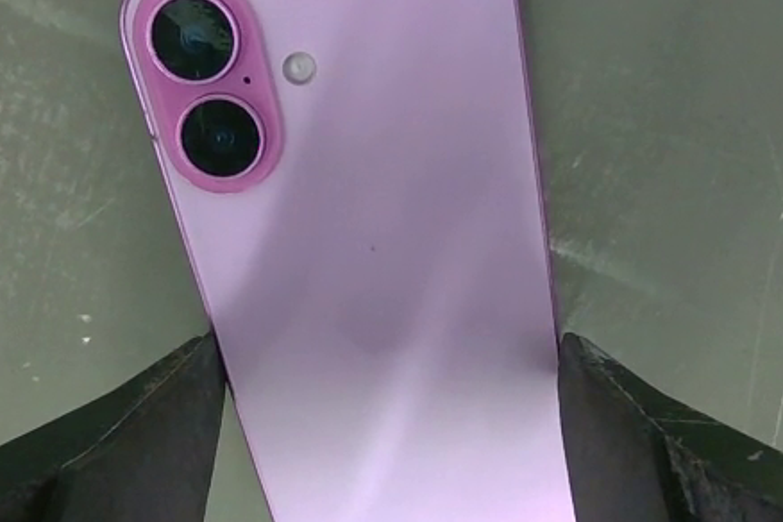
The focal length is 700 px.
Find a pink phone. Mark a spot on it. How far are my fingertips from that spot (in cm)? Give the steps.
Where the fingertips would meet: pixel (389, 355), depth: about 14.9 cm
Pink phone: pixel (358, 247), depth: about 13.8 cm
Forward = object depth - fingertip depth = 13.8 - 14.9 = -1.1 cm
Right of the fingertips: about -0.6 cm
Down from the fingertips: about -2.3 cm
Straight-line distance = sqrt(forward^2 + right^2 + down^2) = sqrt((-1.1)^2 + (-0.6)^2 + (-2.3)^2) = 2.6 cm
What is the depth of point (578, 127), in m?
0.139
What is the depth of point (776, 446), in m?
0.169
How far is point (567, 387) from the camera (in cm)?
13.7
